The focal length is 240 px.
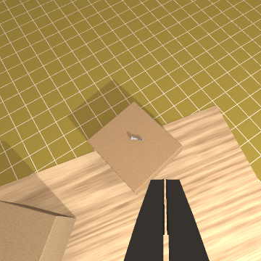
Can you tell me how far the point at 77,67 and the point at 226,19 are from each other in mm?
315

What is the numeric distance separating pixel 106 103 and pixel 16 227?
22.3 cm

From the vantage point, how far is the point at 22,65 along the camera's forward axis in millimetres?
479

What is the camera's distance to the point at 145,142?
13.90 inches

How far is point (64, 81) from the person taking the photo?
1.485 ft

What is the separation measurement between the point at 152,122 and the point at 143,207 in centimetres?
27.4

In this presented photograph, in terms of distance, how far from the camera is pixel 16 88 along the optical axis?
460mm

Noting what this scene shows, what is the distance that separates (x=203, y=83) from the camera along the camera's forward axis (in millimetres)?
413

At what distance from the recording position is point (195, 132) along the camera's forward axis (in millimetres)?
378

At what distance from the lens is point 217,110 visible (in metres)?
0.388

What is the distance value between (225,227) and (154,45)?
345 mm

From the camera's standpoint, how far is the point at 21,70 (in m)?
0.475

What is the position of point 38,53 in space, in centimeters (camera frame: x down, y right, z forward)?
(-15.0, -17.5, 48.7)

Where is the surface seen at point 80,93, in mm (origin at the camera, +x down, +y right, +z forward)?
(-66, -88, 438)

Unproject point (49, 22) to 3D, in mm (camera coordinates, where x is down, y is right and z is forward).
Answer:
(-223, -165, 516)

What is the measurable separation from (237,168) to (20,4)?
55.6 centimetres

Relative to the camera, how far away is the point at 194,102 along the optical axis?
0.401 metres
